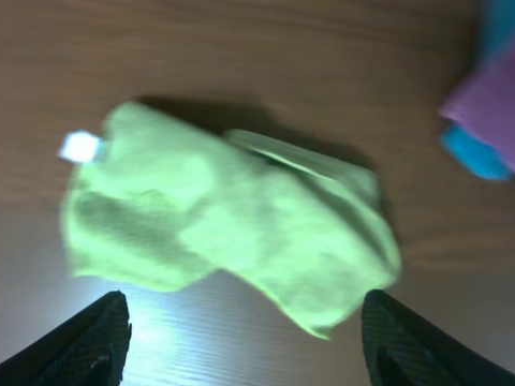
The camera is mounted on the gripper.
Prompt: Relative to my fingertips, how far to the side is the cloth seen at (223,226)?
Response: 1.5 cm to the left.

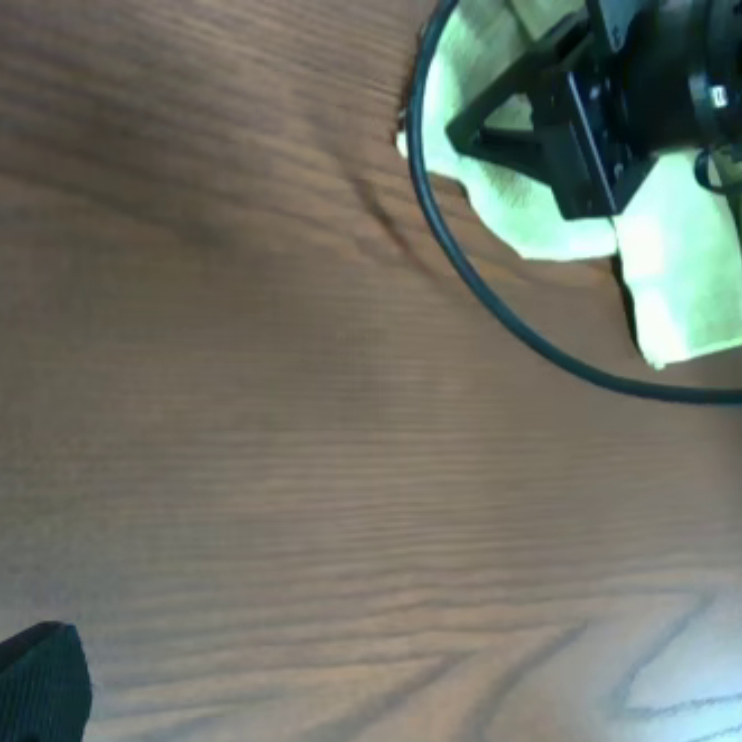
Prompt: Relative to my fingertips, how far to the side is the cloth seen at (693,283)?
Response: 17.2 cm to the right.

